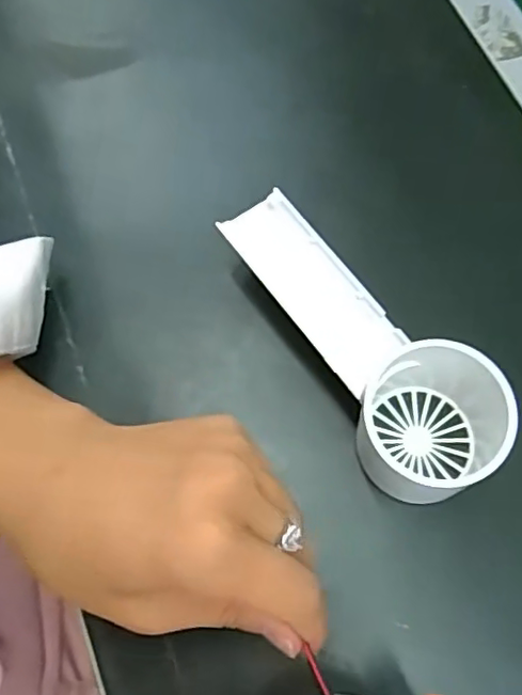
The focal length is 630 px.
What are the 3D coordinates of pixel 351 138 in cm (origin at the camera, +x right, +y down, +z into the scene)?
(5.4, -12.0, 35.7)

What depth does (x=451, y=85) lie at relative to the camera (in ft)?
1.164

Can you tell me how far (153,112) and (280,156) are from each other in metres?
0.074

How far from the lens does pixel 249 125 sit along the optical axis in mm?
361

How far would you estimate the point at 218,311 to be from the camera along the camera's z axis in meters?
0.316

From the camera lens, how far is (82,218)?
0.350 metres

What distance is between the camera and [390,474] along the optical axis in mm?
267

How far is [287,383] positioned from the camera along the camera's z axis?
0.976 feet

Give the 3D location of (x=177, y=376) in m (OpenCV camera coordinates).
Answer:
(-0.038, 0.014, 0.310)

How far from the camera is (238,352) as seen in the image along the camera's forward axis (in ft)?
1.014

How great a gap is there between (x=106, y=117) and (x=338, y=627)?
11.29 inches

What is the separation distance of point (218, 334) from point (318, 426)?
0.069 metres

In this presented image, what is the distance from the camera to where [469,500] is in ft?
0.888

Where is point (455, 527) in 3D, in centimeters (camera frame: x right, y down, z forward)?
(8.7, 8.0, 26.9)

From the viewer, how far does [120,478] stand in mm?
206

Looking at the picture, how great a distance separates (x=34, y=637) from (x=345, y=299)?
269 millimetres

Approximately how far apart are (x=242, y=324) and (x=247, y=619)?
14.9cm

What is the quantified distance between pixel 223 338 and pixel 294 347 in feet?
0.116
